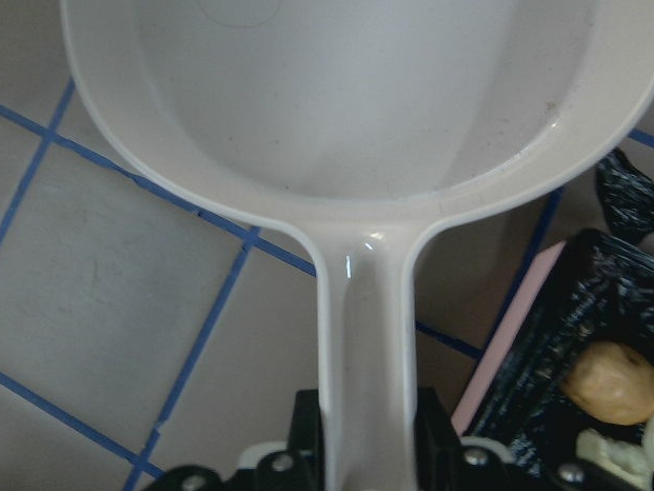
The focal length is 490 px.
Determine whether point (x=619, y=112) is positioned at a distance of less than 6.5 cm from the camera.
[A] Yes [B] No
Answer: [B]
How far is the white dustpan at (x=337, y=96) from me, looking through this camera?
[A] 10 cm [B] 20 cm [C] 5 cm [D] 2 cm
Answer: [B]
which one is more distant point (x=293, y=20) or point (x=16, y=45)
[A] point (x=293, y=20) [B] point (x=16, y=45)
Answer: [B]
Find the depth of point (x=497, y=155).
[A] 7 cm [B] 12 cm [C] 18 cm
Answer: [C]
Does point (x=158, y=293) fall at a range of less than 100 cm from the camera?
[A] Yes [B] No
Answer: [A]
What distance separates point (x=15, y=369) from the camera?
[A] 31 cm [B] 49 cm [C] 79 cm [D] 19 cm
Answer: [B]
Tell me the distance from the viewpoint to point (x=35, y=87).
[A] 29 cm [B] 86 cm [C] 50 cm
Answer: [C]
